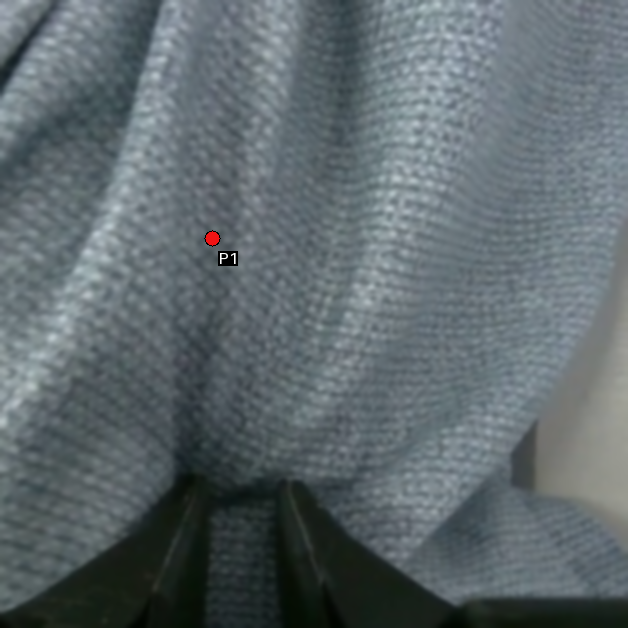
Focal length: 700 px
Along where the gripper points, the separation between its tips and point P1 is 0.024 m.
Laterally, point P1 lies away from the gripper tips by 0.003 m left.
